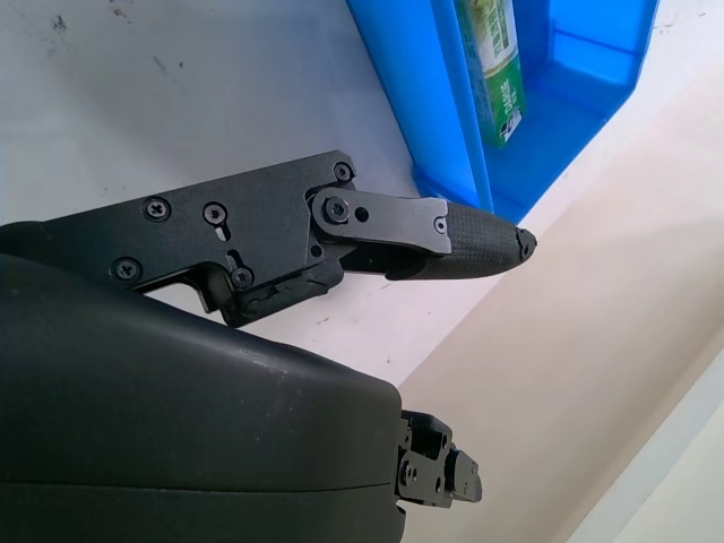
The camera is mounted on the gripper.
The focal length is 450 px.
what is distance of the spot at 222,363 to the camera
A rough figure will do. 62mm.
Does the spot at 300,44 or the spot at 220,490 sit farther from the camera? The spot at 300,44.
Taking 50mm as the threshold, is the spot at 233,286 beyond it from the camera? Yes.
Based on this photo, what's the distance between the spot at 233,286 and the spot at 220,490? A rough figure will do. 32mm.
